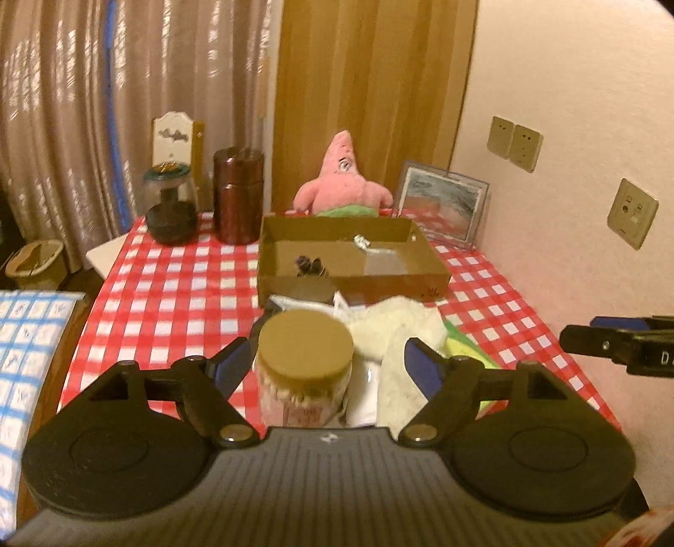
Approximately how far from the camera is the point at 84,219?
142.0cm

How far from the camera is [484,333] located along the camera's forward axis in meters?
0.497

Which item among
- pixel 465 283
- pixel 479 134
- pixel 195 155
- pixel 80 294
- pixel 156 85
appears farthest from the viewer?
pixel 156 85

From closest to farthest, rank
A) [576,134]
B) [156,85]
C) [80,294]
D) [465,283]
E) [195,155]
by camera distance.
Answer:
[576,134] < [465,283] < [80,294] < [195,155] < [156,85]

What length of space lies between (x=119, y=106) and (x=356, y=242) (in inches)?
54.73

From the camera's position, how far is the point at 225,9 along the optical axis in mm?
1019

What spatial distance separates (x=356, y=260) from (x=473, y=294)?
0.827 feet

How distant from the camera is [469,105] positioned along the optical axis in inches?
27.77

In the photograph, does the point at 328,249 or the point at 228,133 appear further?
the point at 228,133

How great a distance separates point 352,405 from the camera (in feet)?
1.066

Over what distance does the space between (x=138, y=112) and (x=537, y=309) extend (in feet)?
5.770

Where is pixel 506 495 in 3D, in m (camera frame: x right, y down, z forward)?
(0.031, 0.040, 0.037)

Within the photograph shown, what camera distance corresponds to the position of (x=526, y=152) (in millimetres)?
545

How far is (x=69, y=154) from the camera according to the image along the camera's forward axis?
117.5 centimetres

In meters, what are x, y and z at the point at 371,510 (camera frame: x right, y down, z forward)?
(0.007, 0.040, 0.040)

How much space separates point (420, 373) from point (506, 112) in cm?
71.8

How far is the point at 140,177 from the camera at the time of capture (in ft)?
4.602

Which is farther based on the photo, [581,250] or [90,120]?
[90,120]

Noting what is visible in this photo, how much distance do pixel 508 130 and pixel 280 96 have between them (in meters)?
0.528

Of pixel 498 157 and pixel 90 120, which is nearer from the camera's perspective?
pixel 498 157

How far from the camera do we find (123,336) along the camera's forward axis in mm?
408

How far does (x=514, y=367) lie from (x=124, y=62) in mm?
1825

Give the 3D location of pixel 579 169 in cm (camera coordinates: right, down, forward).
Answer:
(46.0, -17.9, 42.0)
